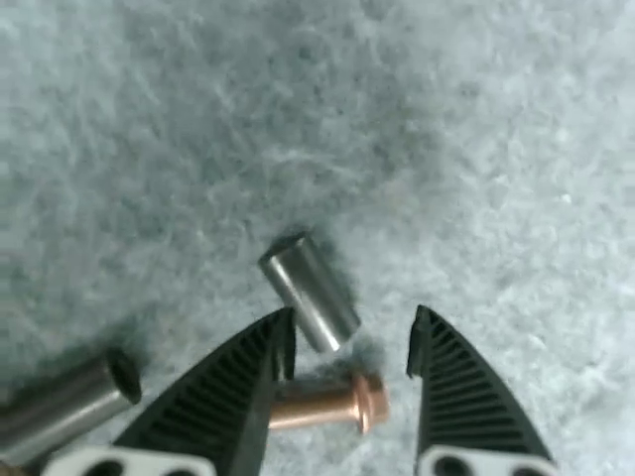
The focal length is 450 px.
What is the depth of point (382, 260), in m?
0.150
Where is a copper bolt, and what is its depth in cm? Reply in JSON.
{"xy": [360, 402], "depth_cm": 14.2}
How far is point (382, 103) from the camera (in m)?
0.146
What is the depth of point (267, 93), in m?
0.138
